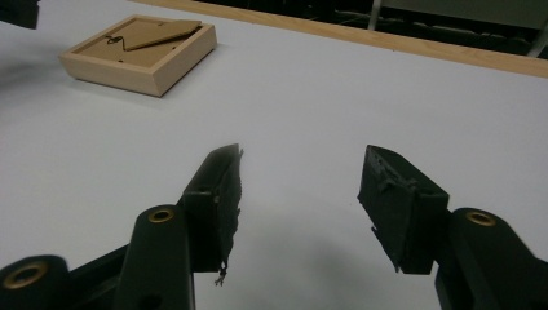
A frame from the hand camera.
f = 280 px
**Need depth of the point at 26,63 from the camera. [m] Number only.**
0.341

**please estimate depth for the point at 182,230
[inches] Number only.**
2.5

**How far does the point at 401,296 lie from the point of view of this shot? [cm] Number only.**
15.2

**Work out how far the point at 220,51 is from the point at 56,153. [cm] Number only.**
21.1

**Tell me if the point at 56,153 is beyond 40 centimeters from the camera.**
No.

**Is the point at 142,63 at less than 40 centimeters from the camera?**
Yes.

